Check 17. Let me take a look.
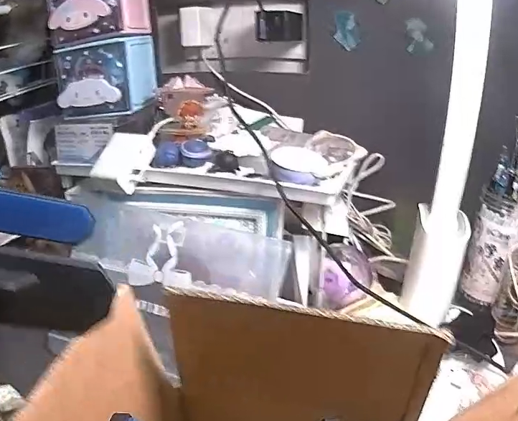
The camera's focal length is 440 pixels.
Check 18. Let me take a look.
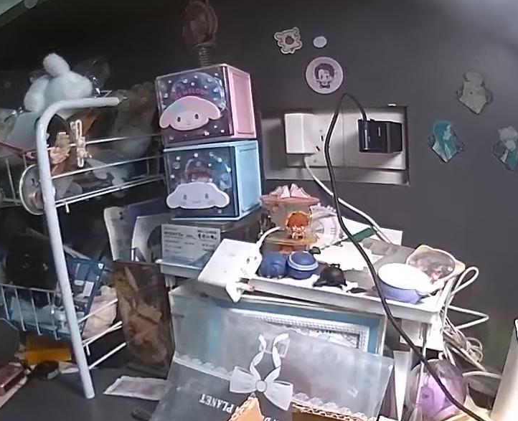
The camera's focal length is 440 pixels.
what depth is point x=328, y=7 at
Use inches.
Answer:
21.2 inches
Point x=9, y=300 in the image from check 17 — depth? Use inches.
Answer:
3.6 inches
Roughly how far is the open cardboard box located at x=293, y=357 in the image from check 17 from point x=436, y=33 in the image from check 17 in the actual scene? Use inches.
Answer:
17.2 inches
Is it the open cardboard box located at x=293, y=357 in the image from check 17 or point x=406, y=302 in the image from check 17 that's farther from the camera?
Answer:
point x=406, y=302 in the image from check 17
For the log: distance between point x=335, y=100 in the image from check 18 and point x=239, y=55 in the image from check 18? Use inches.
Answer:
6.0 inches
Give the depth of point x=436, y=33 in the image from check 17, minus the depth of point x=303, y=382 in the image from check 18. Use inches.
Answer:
3.0 inches
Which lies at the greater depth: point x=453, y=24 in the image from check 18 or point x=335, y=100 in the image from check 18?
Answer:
point x=335, y=100 in the image from check 18
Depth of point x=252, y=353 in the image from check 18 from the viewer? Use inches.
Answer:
16.7 inches
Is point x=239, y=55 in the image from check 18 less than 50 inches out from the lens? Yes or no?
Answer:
yes
